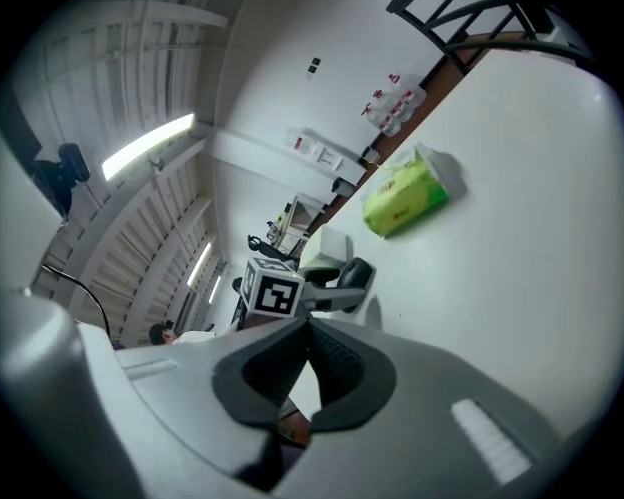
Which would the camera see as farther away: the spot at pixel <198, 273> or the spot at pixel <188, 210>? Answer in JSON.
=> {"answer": "spot at pixel <198, 273>"}
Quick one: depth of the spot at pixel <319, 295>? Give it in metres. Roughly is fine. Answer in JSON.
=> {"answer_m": 0.2}
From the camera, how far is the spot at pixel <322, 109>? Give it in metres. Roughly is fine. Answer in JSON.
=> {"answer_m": 1.7}
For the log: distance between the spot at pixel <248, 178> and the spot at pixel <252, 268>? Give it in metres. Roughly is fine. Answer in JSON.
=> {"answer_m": 3.1}
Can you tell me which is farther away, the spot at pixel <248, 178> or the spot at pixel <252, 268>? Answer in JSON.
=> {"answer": "spot at pixel <248, 178>"}
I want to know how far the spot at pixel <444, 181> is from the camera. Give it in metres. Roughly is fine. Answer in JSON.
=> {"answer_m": 0.2}
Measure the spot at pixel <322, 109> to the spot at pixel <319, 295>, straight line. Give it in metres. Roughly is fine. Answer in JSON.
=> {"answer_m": 2.5}
